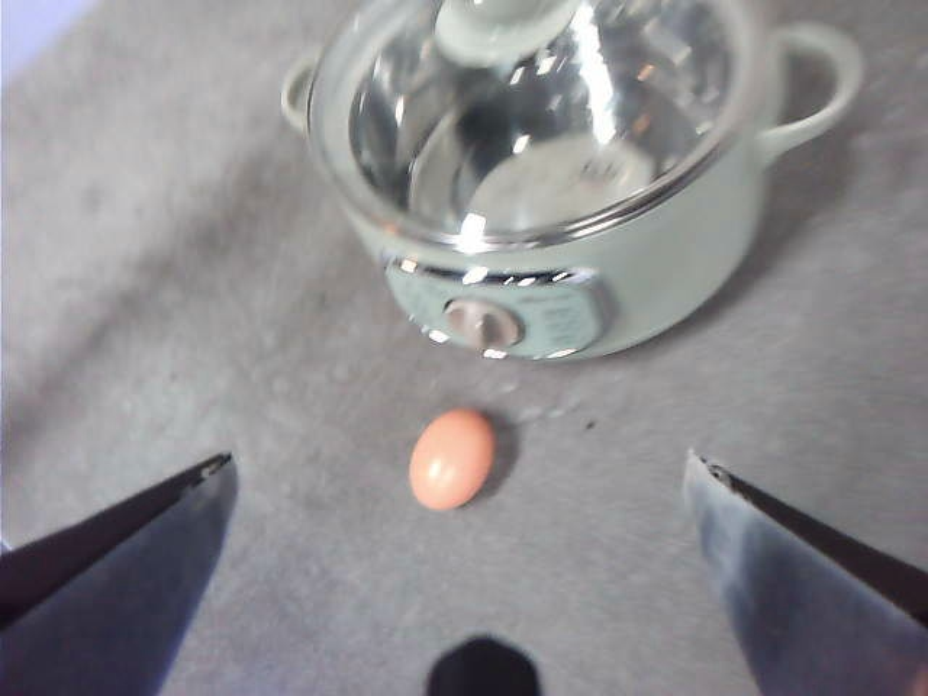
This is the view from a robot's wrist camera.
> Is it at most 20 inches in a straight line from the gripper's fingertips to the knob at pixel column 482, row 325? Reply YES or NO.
YES
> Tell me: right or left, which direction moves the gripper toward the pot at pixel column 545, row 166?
right
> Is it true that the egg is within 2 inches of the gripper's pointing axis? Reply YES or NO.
NO
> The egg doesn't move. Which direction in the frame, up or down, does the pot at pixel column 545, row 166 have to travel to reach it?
down
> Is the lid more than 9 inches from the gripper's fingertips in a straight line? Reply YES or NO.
YES
